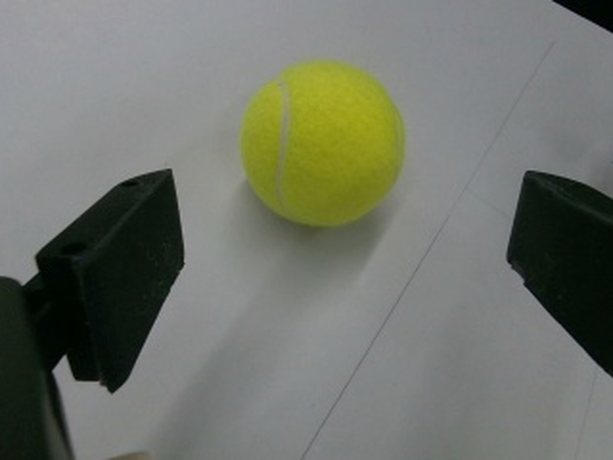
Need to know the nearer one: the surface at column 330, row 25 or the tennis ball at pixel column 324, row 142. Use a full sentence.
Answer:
Out of the surface at column 330, row 25 and the tennis ball at pixel column 324, row 142, closest to the camera is the tennis ball at pixel column 324, row 142.
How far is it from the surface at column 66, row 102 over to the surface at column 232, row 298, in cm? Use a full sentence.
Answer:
The distance from the surface at column 66, row 102 to the surface at column 232, row 298 is 12.8 centimeters.
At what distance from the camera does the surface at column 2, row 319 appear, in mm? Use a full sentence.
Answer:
The estimated depth of the surface at column 2, row 319 from the camera is 62 millimeters.
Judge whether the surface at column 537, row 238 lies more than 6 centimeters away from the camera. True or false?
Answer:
true
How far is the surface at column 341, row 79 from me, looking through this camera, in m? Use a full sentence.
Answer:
In this image, the depth of the surface at column 341, row 79 is roughly 0.147 meters.
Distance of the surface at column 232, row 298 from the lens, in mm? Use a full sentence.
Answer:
The camera is separated from the surface at column 232, row 298 by 168 millimeters.
